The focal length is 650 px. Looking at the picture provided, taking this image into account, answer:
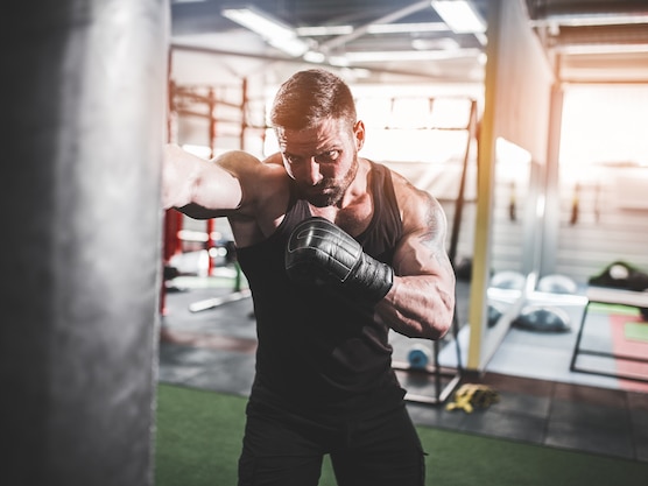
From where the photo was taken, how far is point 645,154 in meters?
9.57

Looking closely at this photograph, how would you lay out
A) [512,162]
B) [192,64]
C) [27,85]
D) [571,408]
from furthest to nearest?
[192,64] → [512,162] → [571,408] → [27,85]

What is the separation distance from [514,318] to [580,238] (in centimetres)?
339

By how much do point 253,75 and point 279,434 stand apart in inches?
428

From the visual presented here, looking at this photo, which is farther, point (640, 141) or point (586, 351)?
point (640, 141)

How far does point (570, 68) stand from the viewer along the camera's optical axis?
9644 mm

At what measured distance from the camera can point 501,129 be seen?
16.3ft

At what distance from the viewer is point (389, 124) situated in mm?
5176

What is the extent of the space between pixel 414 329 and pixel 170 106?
16.5ft

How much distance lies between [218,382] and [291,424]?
296 centimetres

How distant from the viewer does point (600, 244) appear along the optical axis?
9968mm

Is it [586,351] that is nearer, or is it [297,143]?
[297,143]

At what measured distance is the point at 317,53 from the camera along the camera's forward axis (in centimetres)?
1009

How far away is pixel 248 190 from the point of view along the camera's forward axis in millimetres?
1773

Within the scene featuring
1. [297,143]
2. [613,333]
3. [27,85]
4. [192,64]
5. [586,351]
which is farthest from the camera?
[192,64]

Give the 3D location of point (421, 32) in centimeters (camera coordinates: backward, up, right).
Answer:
(-985, 318, 147)

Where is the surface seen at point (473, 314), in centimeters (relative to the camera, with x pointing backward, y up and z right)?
(-503, -55, 115)

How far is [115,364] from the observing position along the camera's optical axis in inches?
19.0

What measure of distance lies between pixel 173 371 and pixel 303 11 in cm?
603

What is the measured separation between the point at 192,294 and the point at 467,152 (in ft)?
16.1

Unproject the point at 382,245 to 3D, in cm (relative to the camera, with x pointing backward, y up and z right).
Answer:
(-185, -1, 17)

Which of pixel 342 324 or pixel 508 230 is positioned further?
pixel 508 230

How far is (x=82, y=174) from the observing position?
446 millimetres
